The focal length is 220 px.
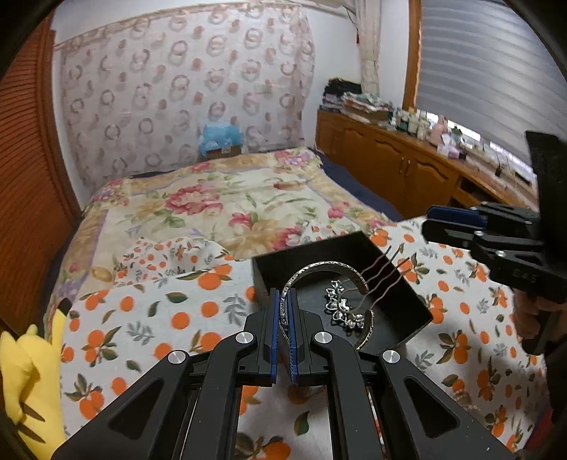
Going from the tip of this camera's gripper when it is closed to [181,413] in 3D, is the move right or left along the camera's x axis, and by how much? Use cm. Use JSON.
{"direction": "left", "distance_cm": 3.3}

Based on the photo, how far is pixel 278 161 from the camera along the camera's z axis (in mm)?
1261

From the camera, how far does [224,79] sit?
1.43m

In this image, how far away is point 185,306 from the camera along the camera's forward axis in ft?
0.70

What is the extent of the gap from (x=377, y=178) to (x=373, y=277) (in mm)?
1529

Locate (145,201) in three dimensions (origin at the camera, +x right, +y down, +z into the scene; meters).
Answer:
(-0.686, -0.198, 0.913)

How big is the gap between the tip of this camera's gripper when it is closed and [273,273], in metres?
0.08

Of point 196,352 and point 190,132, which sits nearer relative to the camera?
point 196,352

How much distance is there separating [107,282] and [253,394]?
0.62 m

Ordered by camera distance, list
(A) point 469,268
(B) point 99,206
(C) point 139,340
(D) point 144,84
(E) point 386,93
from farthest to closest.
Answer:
(E) point 386,93 → (D) point 144,84 → (B) point 99,206 → (A) point 469,268 → (C) point 139,340

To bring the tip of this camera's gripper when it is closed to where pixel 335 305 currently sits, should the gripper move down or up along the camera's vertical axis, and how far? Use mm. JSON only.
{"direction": "down", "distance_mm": 32}

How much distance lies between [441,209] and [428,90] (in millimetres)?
1932

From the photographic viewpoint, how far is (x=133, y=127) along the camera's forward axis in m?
1.32

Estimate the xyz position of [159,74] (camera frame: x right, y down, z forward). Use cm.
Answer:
(-100.1, -134.5, 114.4)

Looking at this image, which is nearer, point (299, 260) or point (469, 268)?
point (299, 260)

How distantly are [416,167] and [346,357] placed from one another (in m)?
1.47

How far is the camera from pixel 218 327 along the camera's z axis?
201mm

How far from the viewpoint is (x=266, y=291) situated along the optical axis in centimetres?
17.1

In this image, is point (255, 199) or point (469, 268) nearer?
point (469, 268)

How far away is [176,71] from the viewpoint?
120.1 cm

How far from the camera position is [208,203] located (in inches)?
35.22

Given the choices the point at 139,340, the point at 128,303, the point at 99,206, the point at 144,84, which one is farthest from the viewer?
the point at 144,84

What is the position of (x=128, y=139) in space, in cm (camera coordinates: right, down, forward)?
(-132.3, -86.4, 136.4)

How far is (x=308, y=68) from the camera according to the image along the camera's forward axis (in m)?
1.57

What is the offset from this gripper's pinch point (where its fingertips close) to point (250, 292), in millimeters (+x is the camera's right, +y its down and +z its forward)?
(-36, 23, 104)

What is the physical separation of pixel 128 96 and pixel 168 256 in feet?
5.29

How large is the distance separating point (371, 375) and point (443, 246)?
1.159ft
